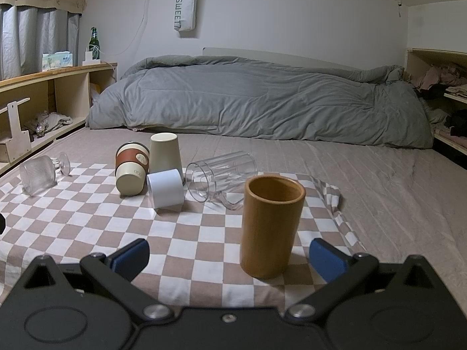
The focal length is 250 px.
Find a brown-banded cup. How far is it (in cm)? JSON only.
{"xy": [131, 167], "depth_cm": 45.3}
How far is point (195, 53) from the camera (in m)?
1.340
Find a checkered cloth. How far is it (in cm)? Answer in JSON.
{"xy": [193, 230], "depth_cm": 38.3}
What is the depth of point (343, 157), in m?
0.948
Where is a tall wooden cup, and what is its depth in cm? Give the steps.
Pixel: (271, 225)
Endpoints: (242, 225), (297, 229)
Apparent size = sqrt((297 - 242)**2 + (229 - 225)**2) = 55 px
True size ~ 6.4 cm
Distance = focal length * true size / apparent size = 250 * 6.4 / 55 = 29.1 cm
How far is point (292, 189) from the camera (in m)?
0.298
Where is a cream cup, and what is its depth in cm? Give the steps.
Pixel: (166, 152)
Endpoints: (149, 156), (180, 156)
Apparent size = 180 - 149 = 31 px
True size ~ 6.4 cm
Distance = focal length * true size / apparent size = 250 * 6.4 / 31 = 51.6 cm
